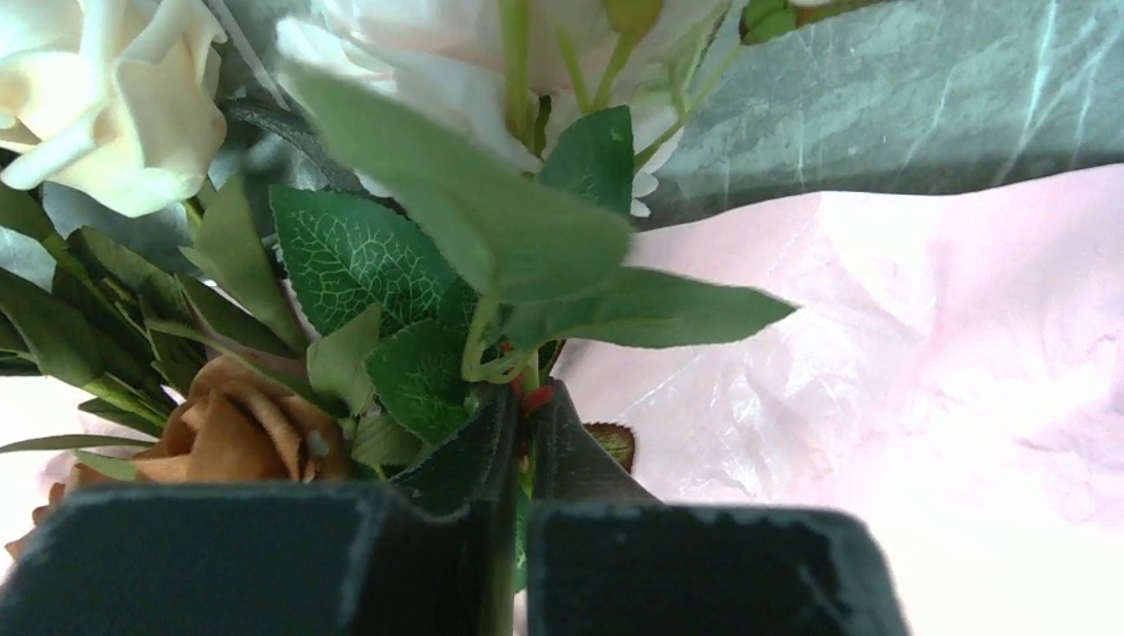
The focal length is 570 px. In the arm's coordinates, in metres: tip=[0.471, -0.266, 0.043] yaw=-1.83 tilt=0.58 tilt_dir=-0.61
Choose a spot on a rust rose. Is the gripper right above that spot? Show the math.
Rust rose: pixel (247, 433)
Going straight down, the gripper lands at: (524, 356)
Offset right in the picture ≈ -0.066 m
Offset up in the picture ≈ 0.003 m
Picture right, in the arm's axes = (cos(yaw), sin(yaw)) = (cos(-1.83), sin(-1.83)) = (-0.256, -0.967)
Picture up, in the arm's axes = (-sin(yaw), cos(yaw)) = (0.967, -0.256)
Move = offset right × picture right + offset up × picture up = -0.066 × (-0.256, -0.967) + 0.003 × (0.967, -0.256) = (0.020, 0.063) m
Target = tip + move = (0.471, -0.266) + (0.020, 0.063) = (0.491, -0.203) m
Distance to move = √(0.020² + 0.063²) = 0.066 m
Lined up (within 0.02 m)? 0.066 ≥ 0.02, so no
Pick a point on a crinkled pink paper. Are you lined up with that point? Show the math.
Crinkled pink paper: pixel (915, 410)
Going straight down, the gripper lands at: (524, 356)
Offset right in the picture ≈ 0.142 m
Offset up in the picture ≈ -0.033 m
Picture right, in the arm's axes = (cos(yaw), sin(yaw)) = (cos(-1.83), sin(-1.83)) = (-0.256, -0.967)
Picture up, in the arm's axes = (-sin(yaw), cos(yaw)) = (0.967, -0.256)
Move = offset right × picture right + offset up × picture up = 0.142 × (-0.256, -0.967) + (-0.033) × (0.967, -0.256) = (-0.068, -0.129) m
Target = tip + move = (0.471, -0.266) + (-0.068, -0.129) = (0.403, -0.395) m
Distance to move = √((-0.068)² + (-0.129)²) = 0.146 m
Lined up (within 0.02 m)? 0.146 ≥ 0.02, so no
